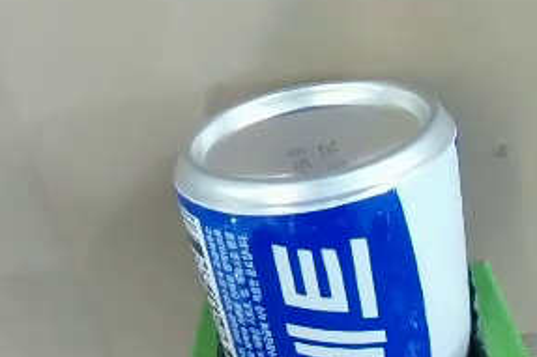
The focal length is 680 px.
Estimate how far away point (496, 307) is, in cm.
12.7
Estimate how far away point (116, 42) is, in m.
0.14
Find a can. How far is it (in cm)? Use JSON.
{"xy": [319, 187], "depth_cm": 10.0}
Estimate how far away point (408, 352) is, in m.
0.11
